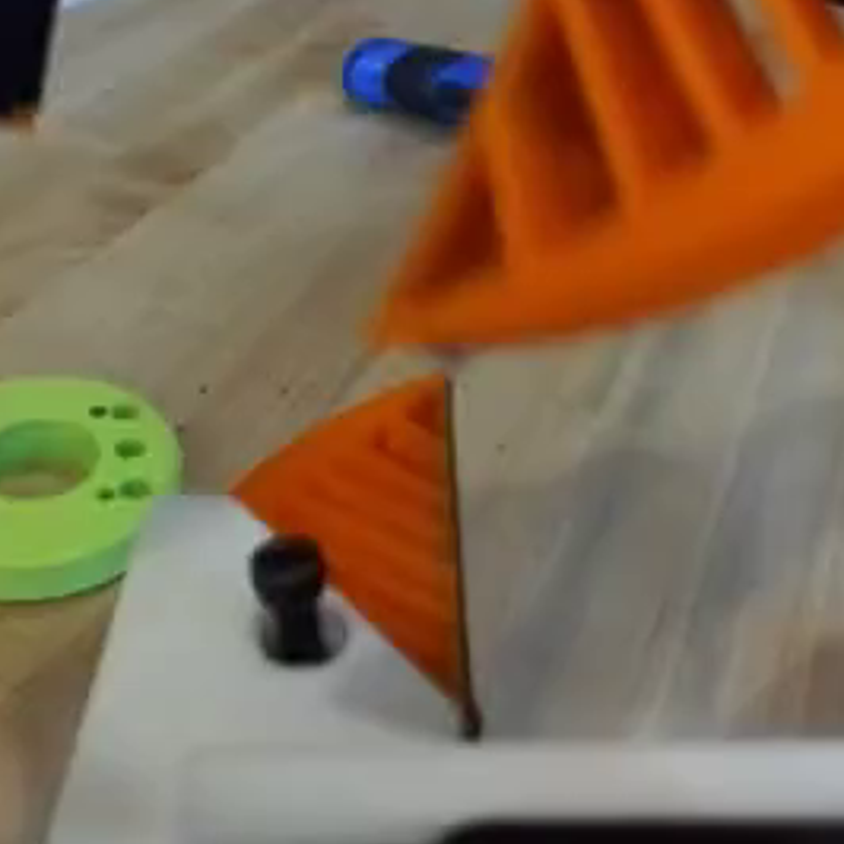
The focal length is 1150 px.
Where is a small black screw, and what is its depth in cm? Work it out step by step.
Location: (287, 601)
Edges: (283, 533), (294, 663)
Span in pixels = √((294 - 283)² + (663 - 533)²) = 130 px
True span ≈ 1.5 cm
Distance from the camera = focal length · true span / span in pixels = 1150 · 1.5 / 130 = 13.3 cm
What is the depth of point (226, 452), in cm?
41.5
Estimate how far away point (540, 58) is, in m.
0.09
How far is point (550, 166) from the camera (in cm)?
9.7
